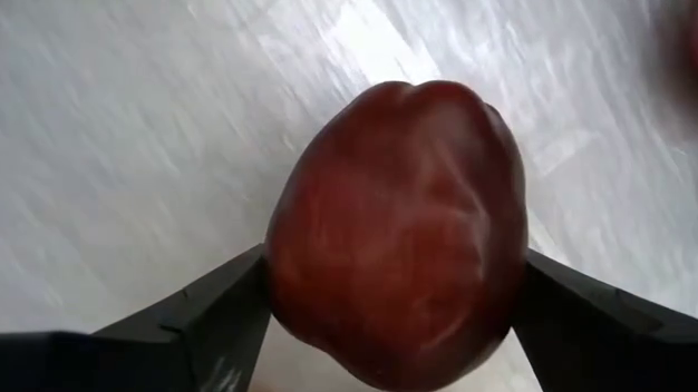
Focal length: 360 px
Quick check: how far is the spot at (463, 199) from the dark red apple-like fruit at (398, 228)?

0.015 meters

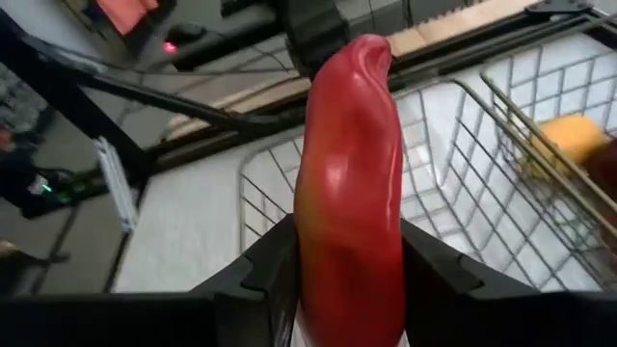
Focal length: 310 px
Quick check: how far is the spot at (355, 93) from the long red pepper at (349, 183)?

0.026 meters

